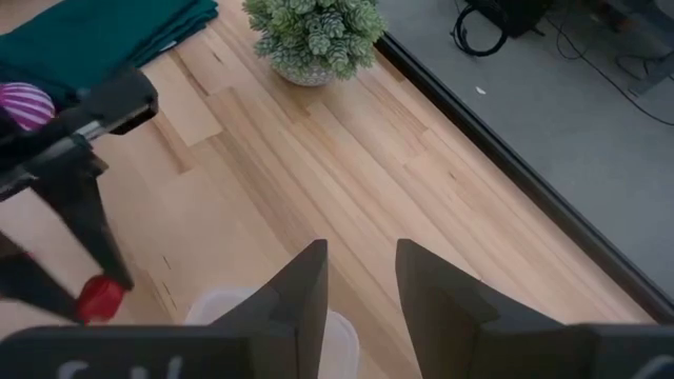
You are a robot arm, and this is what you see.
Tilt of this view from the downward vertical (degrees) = 31
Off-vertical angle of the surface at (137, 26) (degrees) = 90
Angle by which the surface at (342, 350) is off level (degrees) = 22
